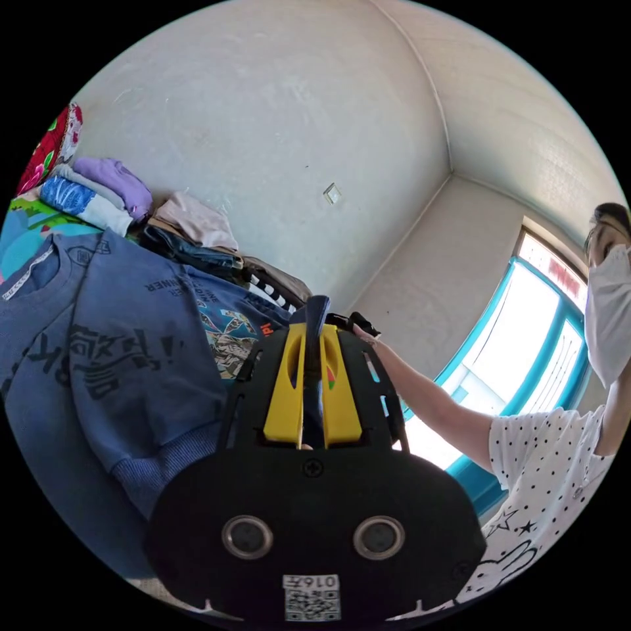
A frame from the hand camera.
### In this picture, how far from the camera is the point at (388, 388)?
7.7 cm

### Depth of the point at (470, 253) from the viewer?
128.5 cm

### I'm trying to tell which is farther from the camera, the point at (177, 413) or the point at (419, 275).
the point at (419, 275)

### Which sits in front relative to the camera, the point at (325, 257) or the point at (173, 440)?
the point at (173, 440)

